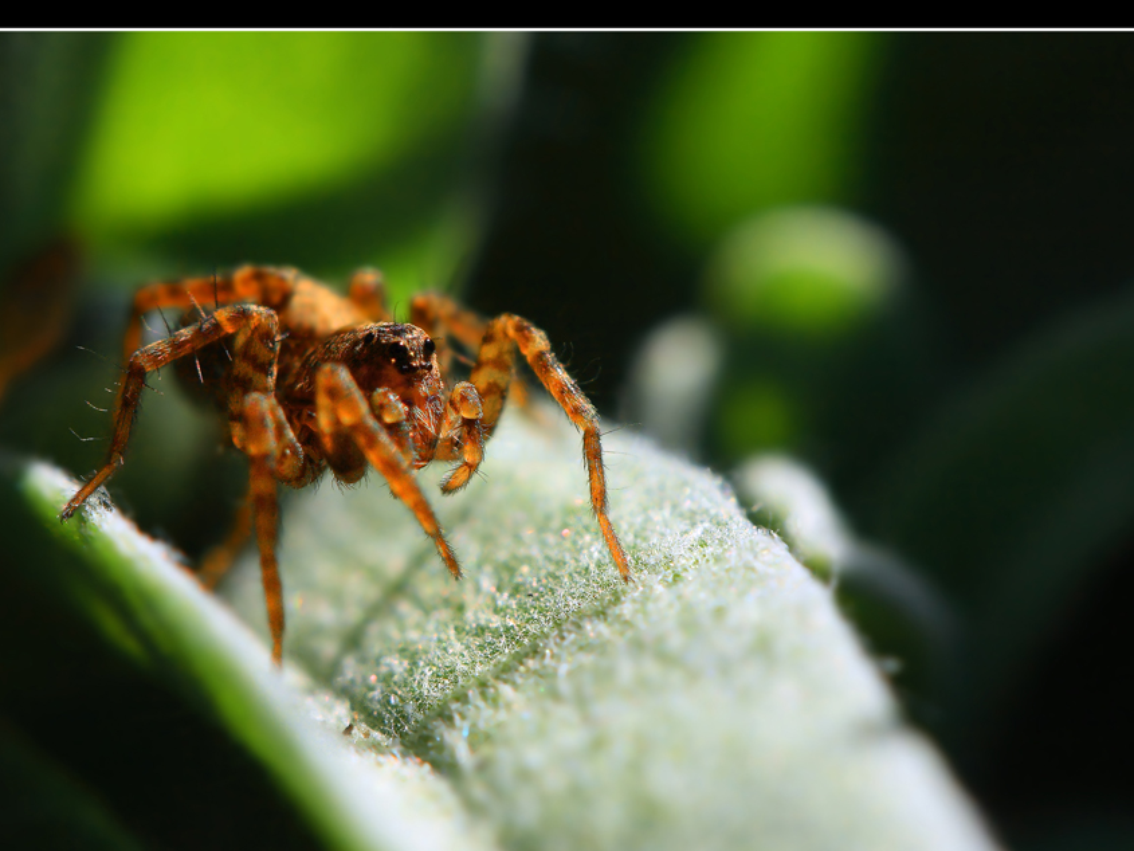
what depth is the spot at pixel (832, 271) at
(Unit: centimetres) The spot at pixel (832, 271) sits about 4.6 cm away.
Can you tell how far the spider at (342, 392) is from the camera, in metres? That's 0.040 m.
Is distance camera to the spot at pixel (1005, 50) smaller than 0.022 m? nope
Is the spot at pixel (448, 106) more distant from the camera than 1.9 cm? yep
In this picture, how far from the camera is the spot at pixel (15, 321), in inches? 1.7 in from the camera.
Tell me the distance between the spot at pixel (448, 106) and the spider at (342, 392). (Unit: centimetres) About 1.1 cm.
